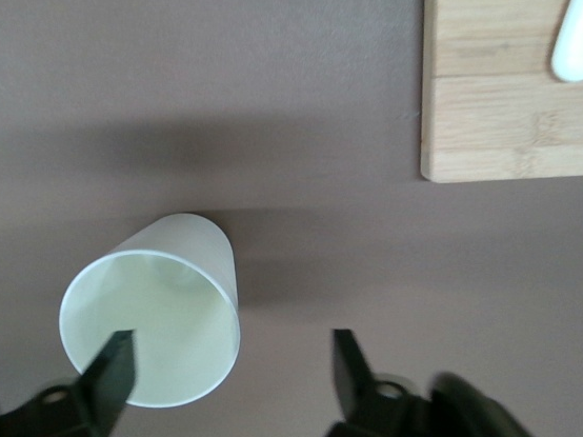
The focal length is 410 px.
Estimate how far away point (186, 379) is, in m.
0.186
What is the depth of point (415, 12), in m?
0.207
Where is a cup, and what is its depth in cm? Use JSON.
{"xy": [165, 285], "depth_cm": 24.4}
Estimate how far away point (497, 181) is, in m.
0.229
